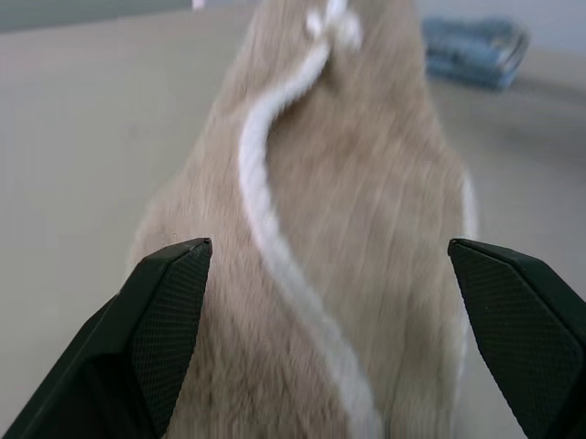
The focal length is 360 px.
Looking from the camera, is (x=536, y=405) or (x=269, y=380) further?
(x=269, y=380)

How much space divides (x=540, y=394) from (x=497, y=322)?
17mm

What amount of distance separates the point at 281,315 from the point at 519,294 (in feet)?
0.20

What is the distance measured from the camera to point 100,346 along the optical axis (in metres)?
0.06

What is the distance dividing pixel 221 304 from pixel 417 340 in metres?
0.07

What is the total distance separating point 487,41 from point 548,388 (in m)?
0.45

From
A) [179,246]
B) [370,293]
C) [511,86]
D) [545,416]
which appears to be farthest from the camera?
[511,86]

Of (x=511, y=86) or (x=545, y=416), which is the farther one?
(x=511, y=86)

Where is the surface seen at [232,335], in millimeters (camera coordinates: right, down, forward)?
(-17, 31, 99)

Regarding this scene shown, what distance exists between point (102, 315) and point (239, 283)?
0.147 ft

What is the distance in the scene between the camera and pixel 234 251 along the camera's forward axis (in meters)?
0.11

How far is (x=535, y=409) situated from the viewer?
68 mm

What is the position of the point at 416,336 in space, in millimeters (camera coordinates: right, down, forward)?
(43, 41, 127)

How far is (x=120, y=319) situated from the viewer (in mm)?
62

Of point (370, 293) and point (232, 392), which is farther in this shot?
point (370, 293)

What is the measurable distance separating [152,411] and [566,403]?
0.238 feet

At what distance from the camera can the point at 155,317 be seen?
67 millimetres

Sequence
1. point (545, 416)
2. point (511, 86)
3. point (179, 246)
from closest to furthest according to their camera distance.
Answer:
point (545, 416) < point (179, 246) < point (511, 86)

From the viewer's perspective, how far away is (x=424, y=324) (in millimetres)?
131

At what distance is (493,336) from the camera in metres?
0.08

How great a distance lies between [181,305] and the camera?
3.16 inches

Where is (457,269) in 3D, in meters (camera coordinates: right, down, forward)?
(0.046, 0.014, 0.101)

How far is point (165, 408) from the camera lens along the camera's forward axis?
0.07m
